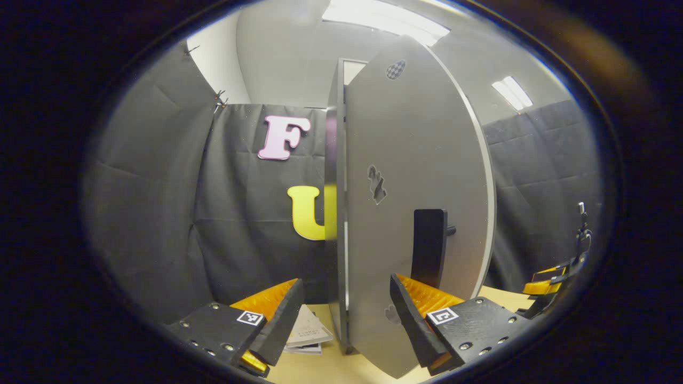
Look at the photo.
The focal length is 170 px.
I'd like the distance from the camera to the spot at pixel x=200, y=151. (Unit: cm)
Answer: 69.7 cm
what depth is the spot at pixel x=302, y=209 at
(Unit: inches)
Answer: 34.0 in
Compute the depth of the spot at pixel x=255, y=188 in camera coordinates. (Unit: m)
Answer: 0.808 m
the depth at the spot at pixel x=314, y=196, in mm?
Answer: 902 mm
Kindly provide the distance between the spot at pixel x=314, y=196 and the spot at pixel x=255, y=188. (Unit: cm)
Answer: 32.4 cm
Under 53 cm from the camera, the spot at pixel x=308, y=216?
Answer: no
